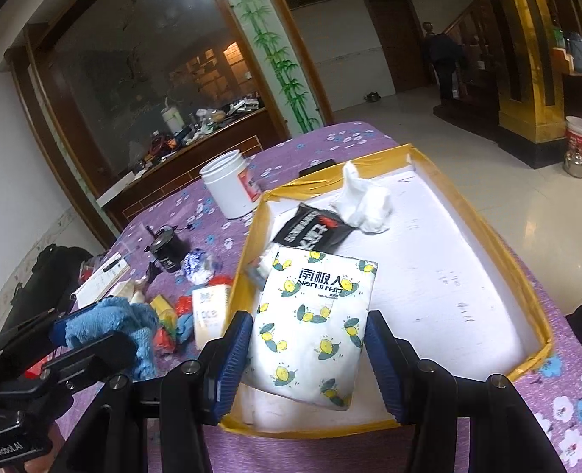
(1) Need to know the nearer one: point (277,50) or point (354,236).
Solution: point (354,236)
(2) In this picture, how far from the camera is point (186,159)?
Solution: 1.273 m
(3) How much distance separates the camera from point (285,155)?
Solution: 0.677 m
